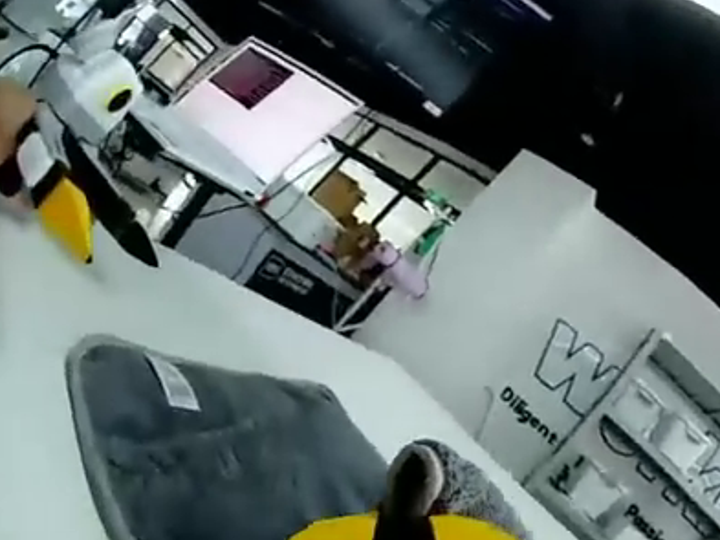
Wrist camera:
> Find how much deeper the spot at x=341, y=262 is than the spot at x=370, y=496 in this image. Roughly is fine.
259cm.
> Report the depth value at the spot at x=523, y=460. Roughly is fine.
222cm.
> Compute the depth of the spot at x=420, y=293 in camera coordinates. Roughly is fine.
249cm.
